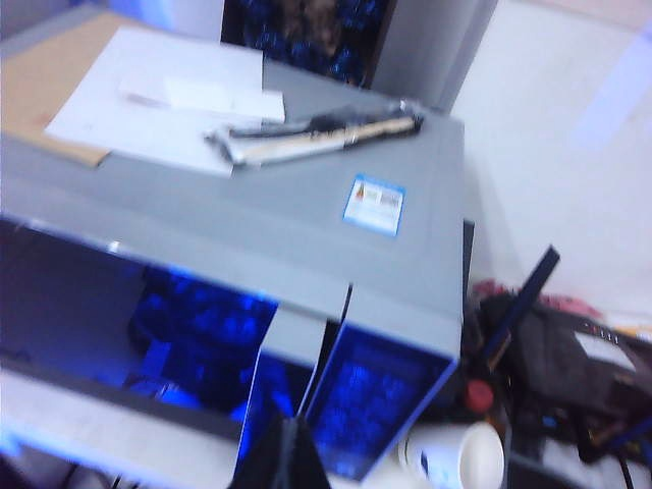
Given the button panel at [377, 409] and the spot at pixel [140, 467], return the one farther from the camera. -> spot at pixel [140, 467]
